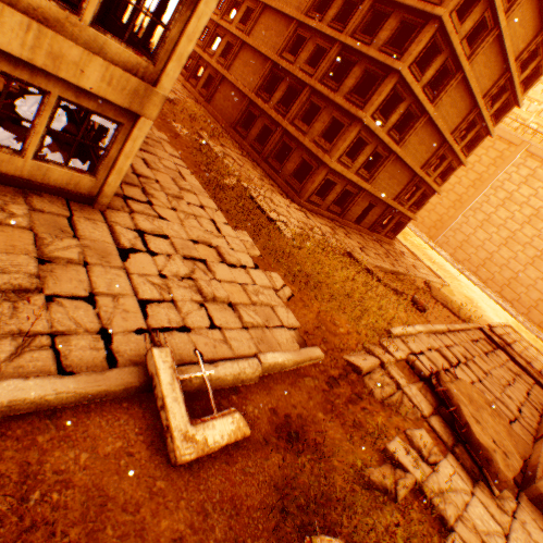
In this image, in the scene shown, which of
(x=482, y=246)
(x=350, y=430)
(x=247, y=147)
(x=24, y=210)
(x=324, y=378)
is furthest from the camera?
(x=482, y=246)

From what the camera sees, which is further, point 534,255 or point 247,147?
point 534,255

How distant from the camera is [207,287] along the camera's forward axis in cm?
895

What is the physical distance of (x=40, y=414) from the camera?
4.75 meters

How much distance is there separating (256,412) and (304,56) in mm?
23924

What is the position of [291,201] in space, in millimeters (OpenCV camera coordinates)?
(1208, -4319, 20928)

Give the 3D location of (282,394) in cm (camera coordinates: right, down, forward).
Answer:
(25, 274, 812)

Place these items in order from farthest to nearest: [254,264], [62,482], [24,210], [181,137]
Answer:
[181,137]
[254,264]
[24,210]
[62,482]

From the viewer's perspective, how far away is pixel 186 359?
6856 mm

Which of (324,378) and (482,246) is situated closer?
(324,378)

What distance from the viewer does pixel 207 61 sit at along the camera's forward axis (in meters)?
29.8

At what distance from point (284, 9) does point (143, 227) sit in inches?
942

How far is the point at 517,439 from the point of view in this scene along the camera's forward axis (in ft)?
34.8

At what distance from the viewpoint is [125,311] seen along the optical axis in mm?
6793

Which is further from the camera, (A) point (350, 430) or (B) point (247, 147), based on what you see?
(B) point (247, 147)

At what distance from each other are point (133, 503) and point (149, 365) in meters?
1.81

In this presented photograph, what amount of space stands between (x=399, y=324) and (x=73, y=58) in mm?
12702

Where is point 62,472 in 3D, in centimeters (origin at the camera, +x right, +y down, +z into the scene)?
(-250, 239, 444)

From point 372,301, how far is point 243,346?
6.84 m

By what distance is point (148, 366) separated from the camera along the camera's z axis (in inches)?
228

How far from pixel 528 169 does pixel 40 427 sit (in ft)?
195

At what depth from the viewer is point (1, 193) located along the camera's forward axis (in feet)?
23.6

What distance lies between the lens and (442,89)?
2131cm
